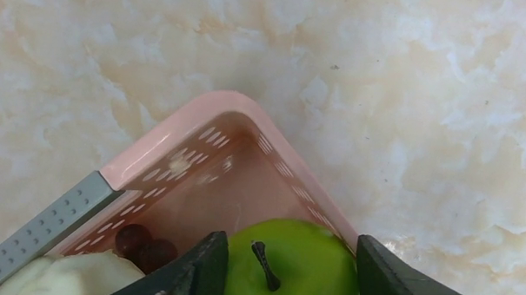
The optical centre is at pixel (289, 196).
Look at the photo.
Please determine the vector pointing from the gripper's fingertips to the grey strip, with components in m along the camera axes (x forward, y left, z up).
-0.006, 0.075, 0.019
